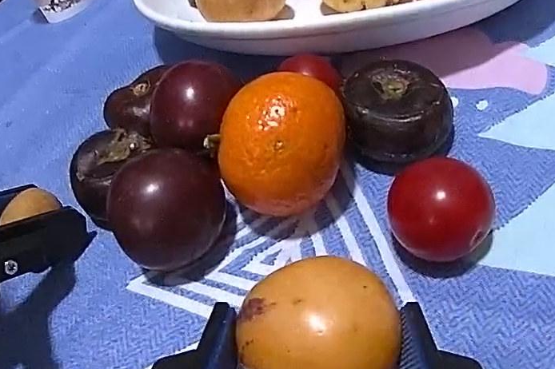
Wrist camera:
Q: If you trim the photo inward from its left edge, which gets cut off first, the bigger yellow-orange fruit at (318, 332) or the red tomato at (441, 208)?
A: the bigger yellow-orange fruit
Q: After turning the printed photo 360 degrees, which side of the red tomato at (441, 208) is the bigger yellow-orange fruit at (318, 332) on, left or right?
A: left
